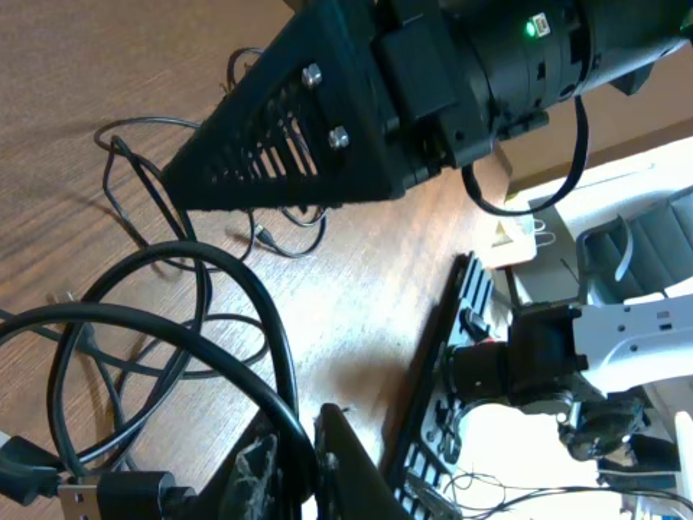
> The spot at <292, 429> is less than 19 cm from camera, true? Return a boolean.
true
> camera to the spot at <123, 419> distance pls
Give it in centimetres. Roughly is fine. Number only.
27
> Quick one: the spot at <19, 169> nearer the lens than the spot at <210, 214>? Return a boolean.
true
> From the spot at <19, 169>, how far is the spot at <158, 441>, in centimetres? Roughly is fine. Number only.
19
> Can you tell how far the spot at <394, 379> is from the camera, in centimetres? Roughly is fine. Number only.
49
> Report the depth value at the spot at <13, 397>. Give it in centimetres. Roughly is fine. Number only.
24
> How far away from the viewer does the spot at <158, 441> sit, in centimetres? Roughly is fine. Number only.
29
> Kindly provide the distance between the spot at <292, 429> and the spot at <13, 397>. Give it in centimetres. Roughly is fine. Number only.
23
